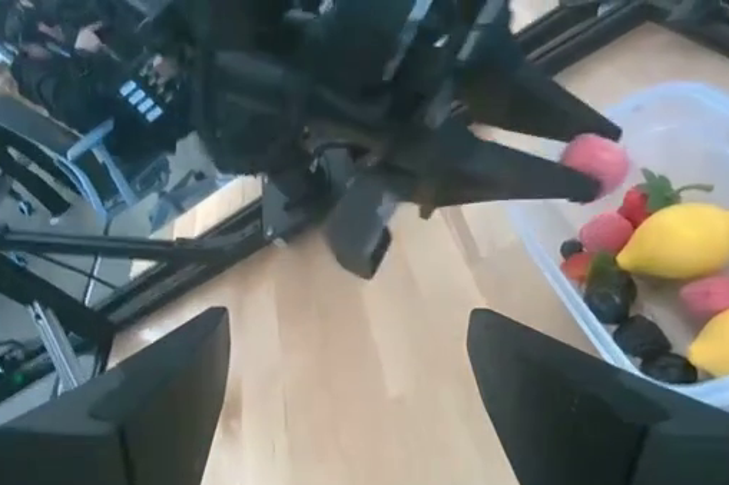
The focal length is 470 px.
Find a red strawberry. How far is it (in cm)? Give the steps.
Location: (607, 231)
Endpoints: (589, 250), (622, 218)
Size in the image = √((622 - 589)² + (250 - 218)²) = 46 px
Physical size ≈ 2.8 cm
Depth = focal length · physical size / size in the image = 470 · 2.8 / 46 = 28.6 cm
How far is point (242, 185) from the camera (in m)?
0.680
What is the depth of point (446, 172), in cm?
20.3
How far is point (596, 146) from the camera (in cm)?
20.2
